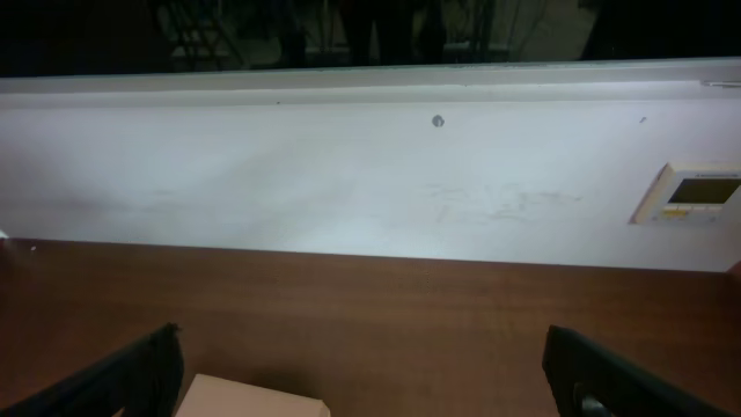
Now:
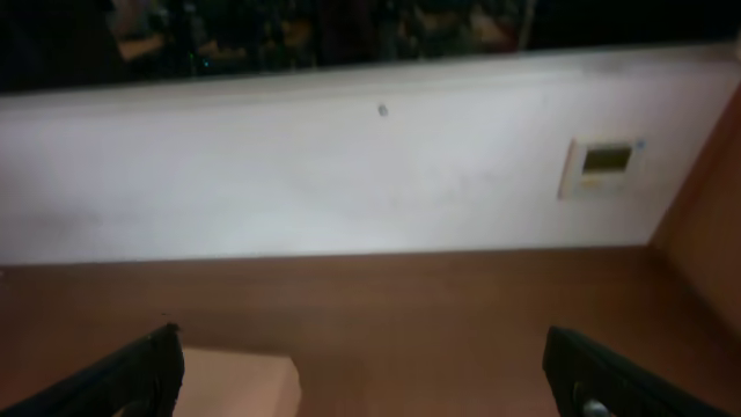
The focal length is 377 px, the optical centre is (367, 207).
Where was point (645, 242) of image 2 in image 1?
[725, 270]
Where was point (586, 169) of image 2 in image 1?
[675, 198]
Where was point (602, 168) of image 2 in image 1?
[696, 198]
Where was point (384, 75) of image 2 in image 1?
[445, 80]
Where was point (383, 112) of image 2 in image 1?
[438, 123]
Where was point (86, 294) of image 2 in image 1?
[114, 282]
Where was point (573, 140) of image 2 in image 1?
[667, 166]
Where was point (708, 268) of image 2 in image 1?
out of view
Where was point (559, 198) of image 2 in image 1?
[632, 223]
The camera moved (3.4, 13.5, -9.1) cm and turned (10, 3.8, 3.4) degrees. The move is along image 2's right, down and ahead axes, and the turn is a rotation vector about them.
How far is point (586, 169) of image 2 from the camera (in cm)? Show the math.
Match in image 1: (675, 198)
Lens distortion: small
Corrected for the turn = (675, 198) rotated by (-10, -3.8, -3.4) degrees = (638, 246)
Shift in y = 246 - 169 = 77 px
Pixels from centre = 246 - 207 = 39 px
Depth = (focal length * move down - pixels from centre * move ahead) / shift = (377 * 13.5 - 39 * (-9.1)) / 77 = (5089.5 - (-354.9)) / 77 = 5444.4 / 77 = 70.7 cm
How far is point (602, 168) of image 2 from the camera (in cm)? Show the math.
Match in image 1: (696, 198)
Lens distortion: small
Corrected for the turn = (696, 198) rotated by (-10, -3.8, -3.4) degrees = (657, 245)
Shift in y = 245 - 168 = 77 px
Pixels from centre = 245 - 207 = 38 px
Depth = (focal length * move down - pixels from centre * move ahead) / shift = (377 * 13.5 - 38 * (-9.1)) / 77 = (5089.5 - (-345.8)) / 77 = 5435.3 / 77 = 70.6 cm
